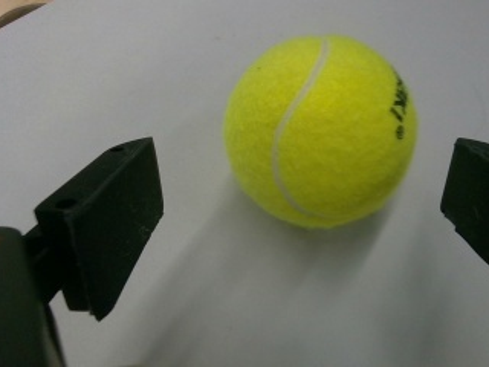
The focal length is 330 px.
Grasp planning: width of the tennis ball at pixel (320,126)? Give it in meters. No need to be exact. Somewhere near 0.06 meters.
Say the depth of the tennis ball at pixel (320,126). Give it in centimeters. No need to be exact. The tennis ball at pixel (320,126) sits about 9 centimeters away.
